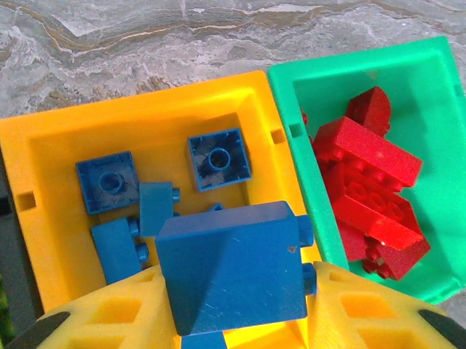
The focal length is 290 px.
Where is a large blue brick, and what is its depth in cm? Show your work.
Pixel: (233, 270)
Edge pixels: (165, 279), (301, 258)
Size in pixels = √((301 − 165)² + (279 − 258)²) = 138 px
Physical size ≈ 3.7 cm
Depth = focal length × physical size ÷ size in pixels = 290 × 3.7 ÷ 138 = 7.8 cm
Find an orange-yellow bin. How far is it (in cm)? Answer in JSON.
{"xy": [132, 102], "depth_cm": 12.6}
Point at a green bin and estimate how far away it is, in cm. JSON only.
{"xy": [364, 61], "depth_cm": 15.5}
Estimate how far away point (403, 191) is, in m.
0.22
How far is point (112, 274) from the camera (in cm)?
15.7
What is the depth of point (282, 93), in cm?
14.1
